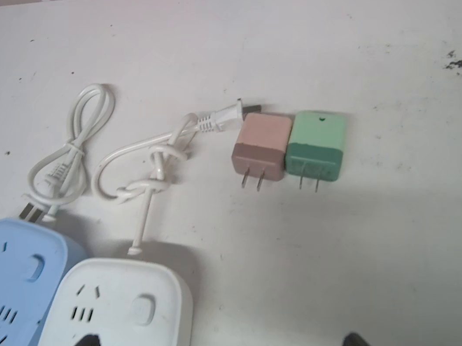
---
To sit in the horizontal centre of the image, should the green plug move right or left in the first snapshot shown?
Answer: left
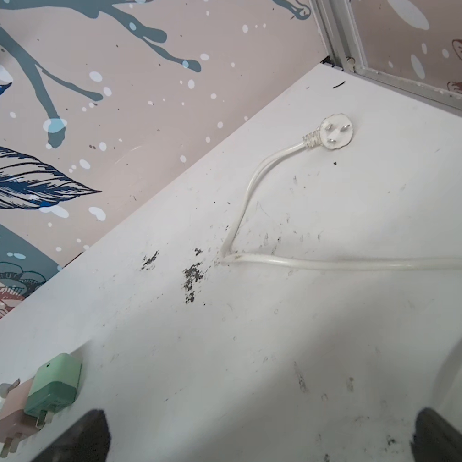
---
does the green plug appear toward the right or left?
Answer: left
